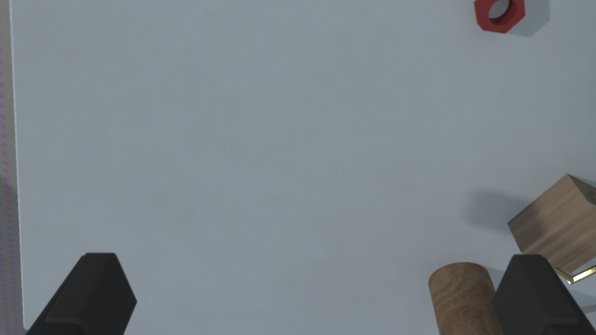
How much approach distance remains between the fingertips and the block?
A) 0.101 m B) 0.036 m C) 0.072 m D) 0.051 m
D)
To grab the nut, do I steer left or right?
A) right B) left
A)
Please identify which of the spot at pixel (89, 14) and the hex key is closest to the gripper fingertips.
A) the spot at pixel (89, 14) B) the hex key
A)
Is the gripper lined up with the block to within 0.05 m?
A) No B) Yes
A)
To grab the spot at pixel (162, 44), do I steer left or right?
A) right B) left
B)
